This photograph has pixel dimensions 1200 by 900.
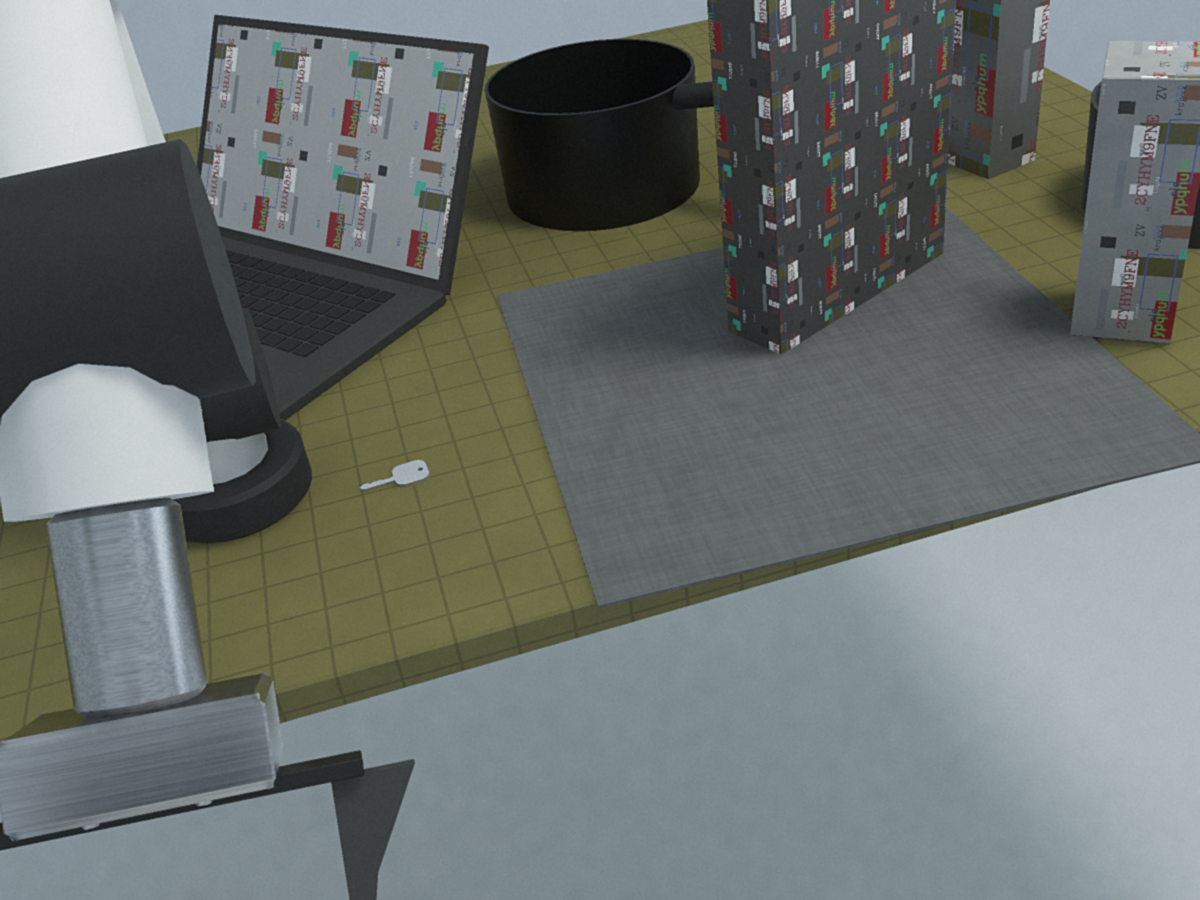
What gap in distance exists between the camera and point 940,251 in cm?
102.6

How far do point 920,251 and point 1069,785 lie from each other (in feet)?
3.145

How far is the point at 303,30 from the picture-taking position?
1132 millimetres

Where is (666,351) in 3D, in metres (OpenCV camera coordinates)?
(0.052, -0.077, 0.958)

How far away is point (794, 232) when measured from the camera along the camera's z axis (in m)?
0.887

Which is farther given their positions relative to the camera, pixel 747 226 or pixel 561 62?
pixel 561 62

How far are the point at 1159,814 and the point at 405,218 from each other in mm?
1237

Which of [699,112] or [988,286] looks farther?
[699,112]

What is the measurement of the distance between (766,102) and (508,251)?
0.374 meters

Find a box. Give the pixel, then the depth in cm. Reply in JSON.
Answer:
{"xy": [1140, 192], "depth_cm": 82.9}

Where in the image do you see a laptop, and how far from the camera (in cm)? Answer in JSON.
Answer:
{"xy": [336, 185], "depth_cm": 112.1}

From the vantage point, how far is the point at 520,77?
1227 mm

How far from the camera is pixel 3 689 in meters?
0.741

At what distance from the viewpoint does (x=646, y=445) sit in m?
0.861

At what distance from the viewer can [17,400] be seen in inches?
14.85

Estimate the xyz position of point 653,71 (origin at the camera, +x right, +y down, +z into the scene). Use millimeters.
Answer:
(54, -381, 1233)

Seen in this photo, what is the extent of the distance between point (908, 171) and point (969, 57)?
22.1cm

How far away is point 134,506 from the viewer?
39.1cm

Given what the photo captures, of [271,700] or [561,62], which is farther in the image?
[561,62]
